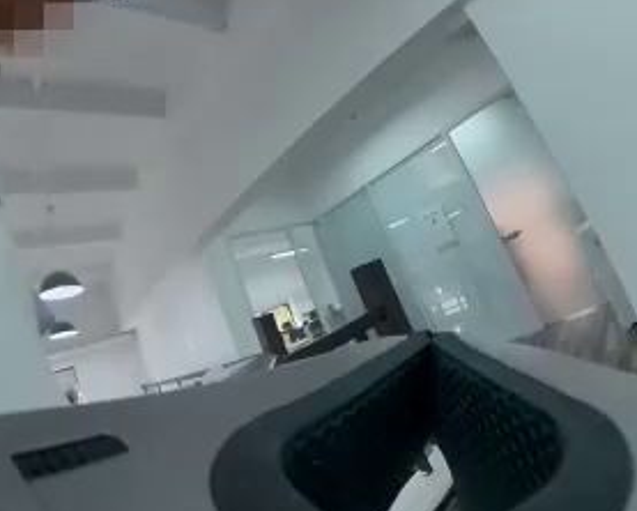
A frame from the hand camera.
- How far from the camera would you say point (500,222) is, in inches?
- 125.8 in
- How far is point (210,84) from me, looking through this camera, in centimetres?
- 293.4 cm
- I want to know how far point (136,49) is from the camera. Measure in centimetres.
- 281.9 cm
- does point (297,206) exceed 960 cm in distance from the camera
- nope
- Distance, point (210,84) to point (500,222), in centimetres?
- 308.3 cm
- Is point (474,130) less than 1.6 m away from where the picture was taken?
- nope
